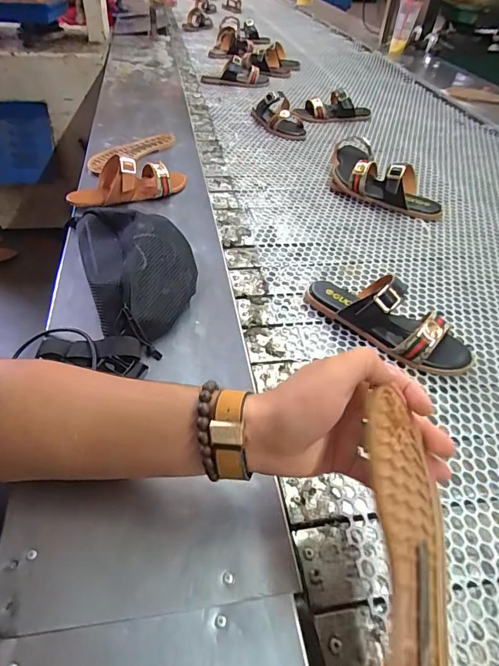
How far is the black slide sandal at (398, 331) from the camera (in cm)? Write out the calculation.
Edge pixels: (316, 281), (462, 373)
Actual span ≈ 23.1 cm
Span in pixels = √((462 - 316)² + (373 - 281)²) = 173 px
Focal length ≈ 430 px
Depth = focal length · actual span / span in pixels = 430 · 23.1 / 173 = 57.4 cm
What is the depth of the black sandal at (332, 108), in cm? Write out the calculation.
Edge pixels: (291, 113), (370, 110)
Actual span ≈ 22.8 cm
Span in pixels = √((370 - 291)² + (113 - 110)²) = 79 px
Depth = focal length · actual span / span in pixels = 430 · 22.8 / 79 = 124.1 cm
